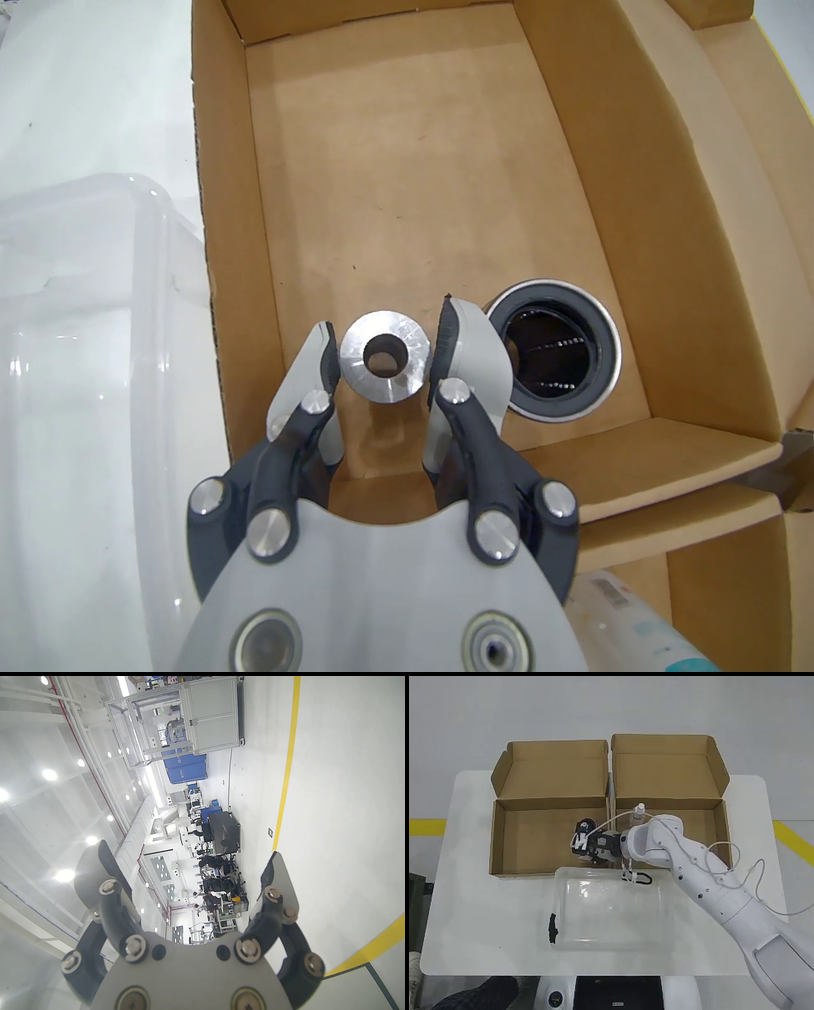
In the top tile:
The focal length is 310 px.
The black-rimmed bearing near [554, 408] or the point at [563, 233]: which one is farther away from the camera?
point at [563, 233]

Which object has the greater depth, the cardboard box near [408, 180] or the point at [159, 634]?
cardboard box near [408, 180]

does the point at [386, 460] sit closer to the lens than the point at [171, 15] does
yes

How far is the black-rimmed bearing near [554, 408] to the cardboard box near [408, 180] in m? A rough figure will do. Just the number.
0.16

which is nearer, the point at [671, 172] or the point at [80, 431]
point at [671, 172]

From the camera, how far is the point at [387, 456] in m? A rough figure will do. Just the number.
0.17

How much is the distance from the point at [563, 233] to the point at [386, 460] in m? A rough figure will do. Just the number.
0.17

